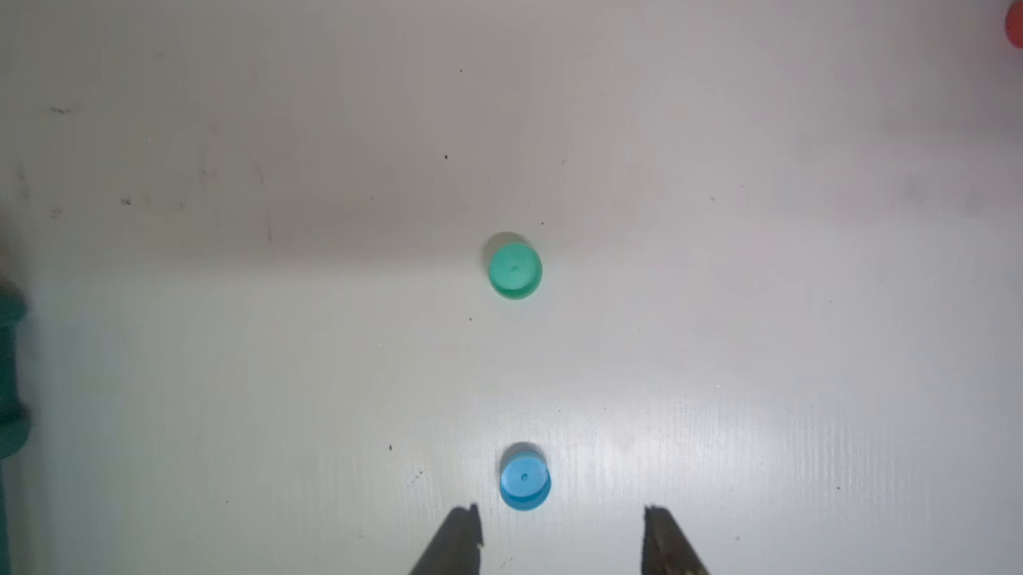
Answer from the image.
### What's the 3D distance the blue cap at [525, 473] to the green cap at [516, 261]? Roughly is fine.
10 centimeters

